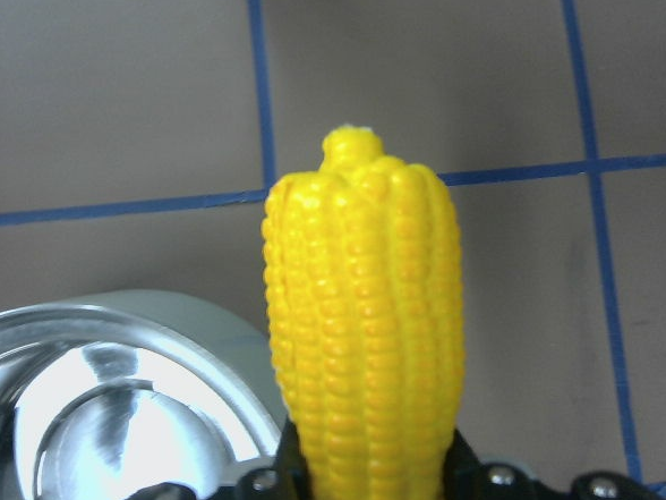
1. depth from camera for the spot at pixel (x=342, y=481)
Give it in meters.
Around 0.125m
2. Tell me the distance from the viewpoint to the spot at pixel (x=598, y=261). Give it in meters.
Around 0.384m
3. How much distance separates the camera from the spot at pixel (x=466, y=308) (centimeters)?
Around 38.3cm
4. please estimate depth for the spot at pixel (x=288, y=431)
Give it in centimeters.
Around 13.7cm
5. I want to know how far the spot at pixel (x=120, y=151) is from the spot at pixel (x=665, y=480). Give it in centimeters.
Around 46.1cm
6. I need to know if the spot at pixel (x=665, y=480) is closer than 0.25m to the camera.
Nope
